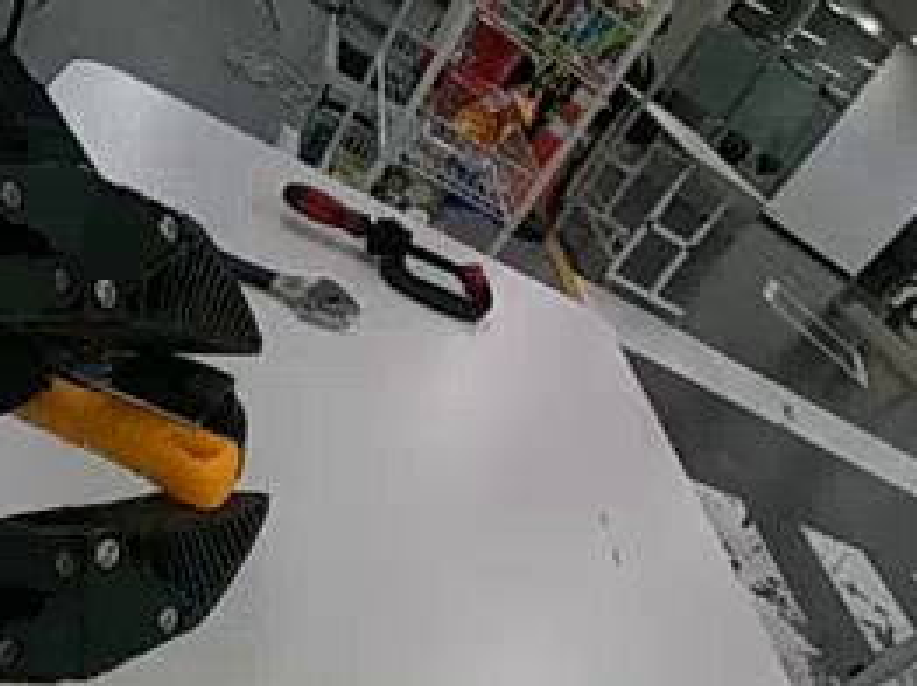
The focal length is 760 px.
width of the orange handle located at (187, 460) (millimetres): 13
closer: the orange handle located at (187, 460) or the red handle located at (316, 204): orange handle
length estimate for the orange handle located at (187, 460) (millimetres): 46
